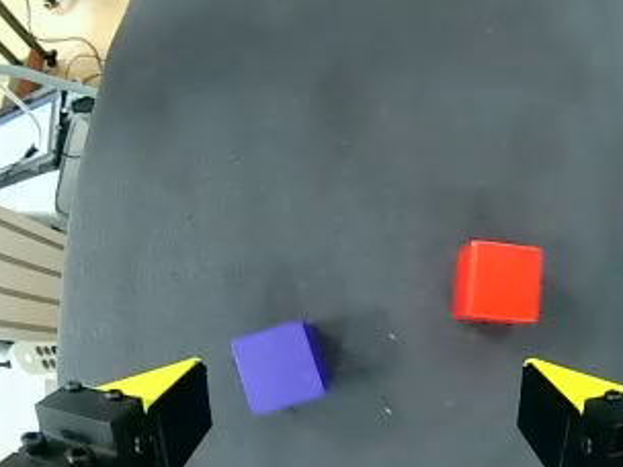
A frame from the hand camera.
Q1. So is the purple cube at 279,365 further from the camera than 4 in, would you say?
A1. Yes

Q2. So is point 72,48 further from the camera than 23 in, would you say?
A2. Yes

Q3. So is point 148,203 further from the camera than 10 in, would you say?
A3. No

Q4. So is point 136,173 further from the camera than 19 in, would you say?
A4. No

